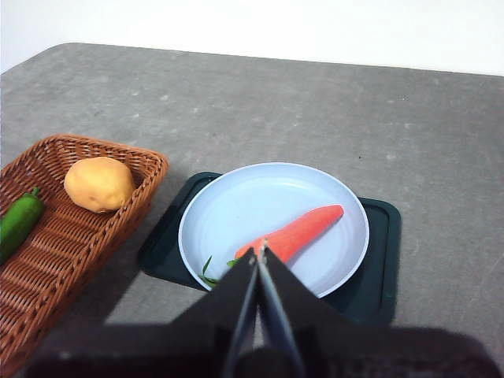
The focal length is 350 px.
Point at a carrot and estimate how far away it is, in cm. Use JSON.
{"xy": [286, 240], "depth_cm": 34.2}
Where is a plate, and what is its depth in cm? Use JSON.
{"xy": [256, 198], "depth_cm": 42.5}
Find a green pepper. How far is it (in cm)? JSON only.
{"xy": [25, 212], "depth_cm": 39.3}
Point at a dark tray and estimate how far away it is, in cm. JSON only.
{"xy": [365, 299], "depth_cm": 33.0}
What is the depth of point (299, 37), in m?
0.700
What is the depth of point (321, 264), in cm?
35.6
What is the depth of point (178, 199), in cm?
43.9
